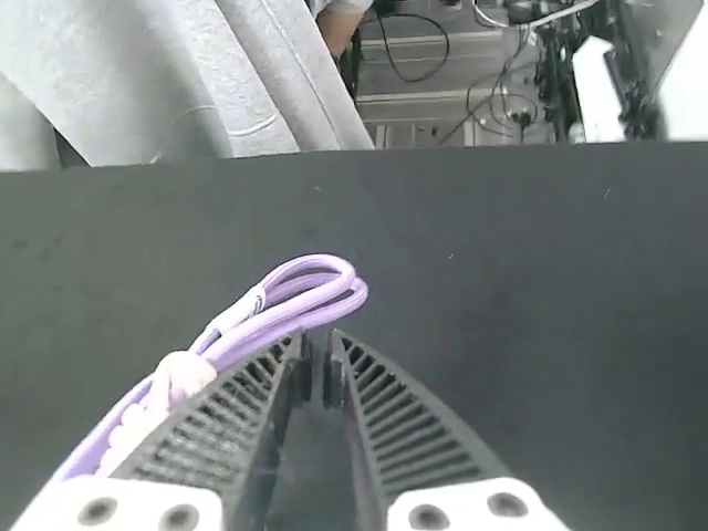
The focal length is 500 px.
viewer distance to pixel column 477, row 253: 37.5 cm.
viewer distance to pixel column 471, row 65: 142.2 cm.
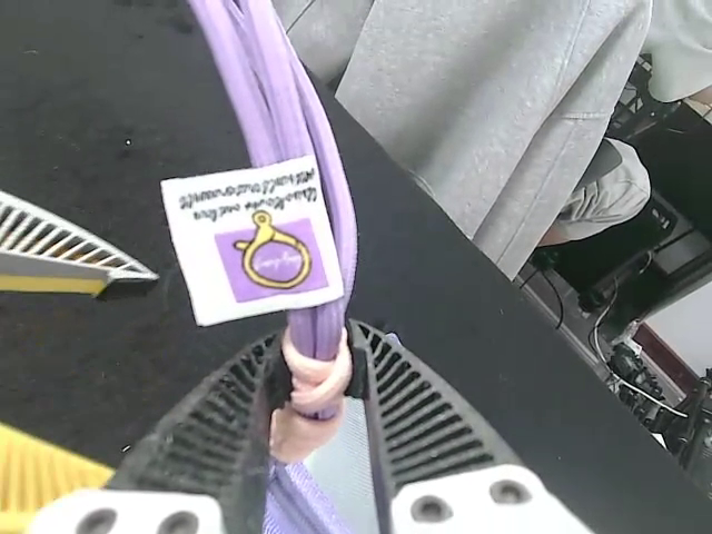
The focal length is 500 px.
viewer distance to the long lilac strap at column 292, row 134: 10.3 cm.
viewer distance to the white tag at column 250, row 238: 10.1 cm.
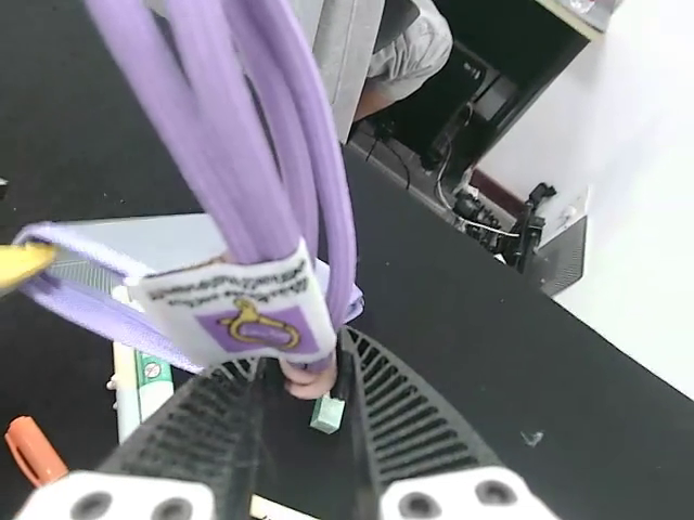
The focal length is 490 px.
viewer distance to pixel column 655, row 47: 134.8 cm.
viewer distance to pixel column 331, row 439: 33.8 cm.
